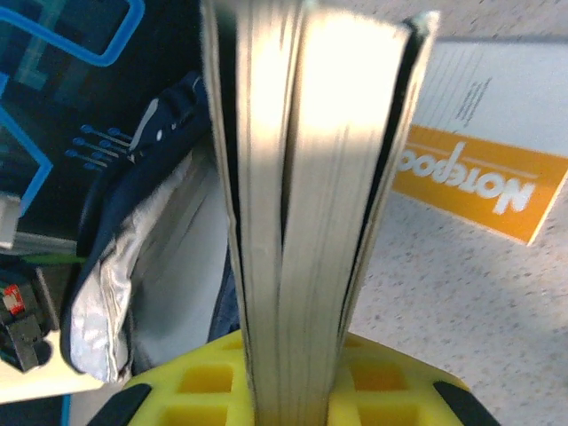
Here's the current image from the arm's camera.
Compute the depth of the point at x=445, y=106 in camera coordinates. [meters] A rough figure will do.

0.29 meters

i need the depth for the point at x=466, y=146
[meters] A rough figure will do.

0.27 meters

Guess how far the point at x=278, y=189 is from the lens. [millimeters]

48 millimeters

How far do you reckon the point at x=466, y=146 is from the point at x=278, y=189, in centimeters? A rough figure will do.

27 centimeters

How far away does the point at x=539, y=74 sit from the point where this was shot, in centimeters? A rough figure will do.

25 centimeters

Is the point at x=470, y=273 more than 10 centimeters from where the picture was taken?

yes

